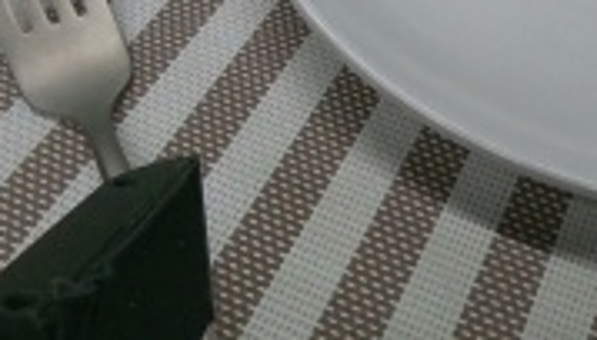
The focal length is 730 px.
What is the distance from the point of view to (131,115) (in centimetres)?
15.9

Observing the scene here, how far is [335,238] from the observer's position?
140 mm

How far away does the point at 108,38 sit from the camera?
0.167 metres

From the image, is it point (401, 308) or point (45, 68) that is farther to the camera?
point (45, 68)

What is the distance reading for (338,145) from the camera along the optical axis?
0.151m

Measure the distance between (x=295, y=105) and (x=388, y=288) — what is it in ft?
0.151

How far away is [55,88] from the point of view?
162 mm

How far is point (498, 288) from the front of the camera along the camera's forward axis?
5.15 inches

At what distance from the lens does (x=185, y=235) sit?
0.284 feet

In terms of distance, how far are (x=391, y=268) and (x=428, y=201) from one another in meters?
0.016

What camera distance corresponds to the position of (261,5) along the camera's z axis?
0.570 ft

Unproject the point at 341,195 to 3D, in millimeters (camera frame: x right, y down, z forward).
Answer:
(9, 5, 144)

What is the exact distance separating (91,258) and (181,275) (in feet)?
0.052

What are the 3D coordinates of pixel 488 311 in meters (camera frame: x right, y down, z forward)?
(0.035, 0.026, 0.129)

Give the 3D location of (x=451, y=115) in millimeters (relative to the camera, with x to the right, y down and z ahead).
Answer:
(28, -10, 131)

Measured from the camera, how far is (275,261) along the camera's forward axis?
13.8 centimetres

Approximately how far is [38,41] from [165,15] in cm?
2.7

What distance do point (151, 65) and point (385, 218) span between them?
0.063 m

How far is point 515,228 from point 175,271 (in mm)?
76
